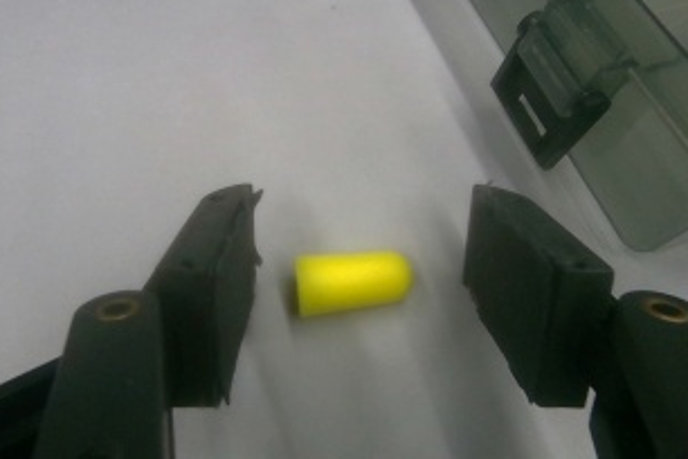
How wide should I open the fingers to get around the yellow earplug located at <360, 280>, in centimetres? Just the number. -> 1.0
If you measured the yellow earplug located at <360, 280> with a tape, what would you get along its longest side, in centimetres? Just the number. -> 2.3
